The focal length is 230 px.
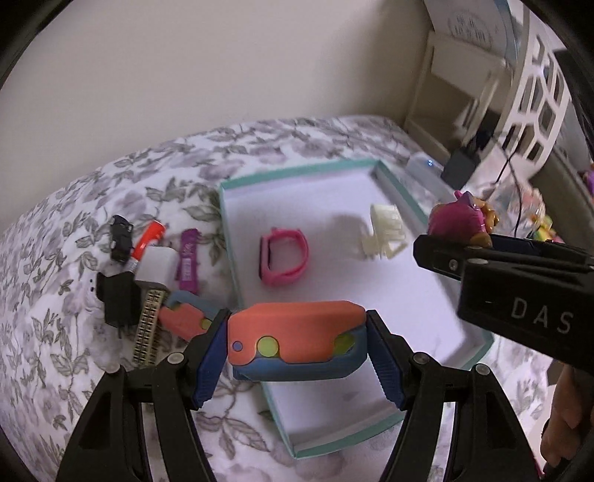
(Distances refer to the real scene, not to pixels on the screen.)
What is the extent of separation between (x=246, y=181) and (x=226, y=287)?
13.1 cm

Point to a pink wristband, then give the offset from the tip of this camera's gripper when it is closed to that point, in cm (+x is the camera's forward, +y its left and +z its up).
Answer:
(281, 255), offset (10.6, 1.4, 3.4)

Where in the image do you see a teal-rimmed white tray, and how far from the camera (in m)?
(297,178), 0.287 m

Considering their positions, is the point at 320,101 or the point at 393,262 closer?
the point at 393,262

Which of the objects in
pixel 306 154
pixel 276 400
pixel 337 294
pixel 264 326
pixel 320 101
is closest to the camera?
pixel 264 326

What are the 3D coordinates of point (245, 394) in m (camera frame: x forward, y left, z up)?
(0.166, 0.043, -0.120)

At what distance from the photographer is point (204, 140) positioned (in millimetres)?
360

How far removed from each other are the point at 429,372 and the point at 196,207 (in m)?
0.293

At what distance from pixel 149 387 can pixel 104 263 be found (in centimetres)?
25.7

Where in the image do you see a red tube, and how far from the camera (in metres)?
(148, 237), 0.220 metres

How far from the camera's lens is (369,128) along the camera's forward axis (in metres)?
0.415

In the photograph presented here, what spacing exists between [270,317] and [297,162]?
0.280 m

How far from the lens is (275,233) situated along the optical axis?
0.232 meters

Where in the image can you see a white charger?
(156, 267)

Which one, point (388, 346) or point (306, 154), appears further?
point (306, 154)

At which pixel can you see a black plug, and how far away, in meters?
(114, 300), 0.172 meters

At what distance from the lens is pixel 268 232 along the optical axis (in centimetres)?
25.3

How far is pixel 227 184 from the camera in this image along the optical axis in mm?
258

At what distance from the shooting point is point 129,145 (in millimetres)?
343

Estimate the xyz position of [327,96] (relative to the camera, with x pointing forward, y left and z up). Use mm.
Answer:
(413, -71, 349)

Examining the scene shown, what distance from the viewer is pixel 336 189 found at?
29.5cm

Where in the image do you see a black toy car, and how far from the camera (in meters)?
(121,237), 0.217 meters

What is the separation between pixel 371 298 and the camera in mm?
216
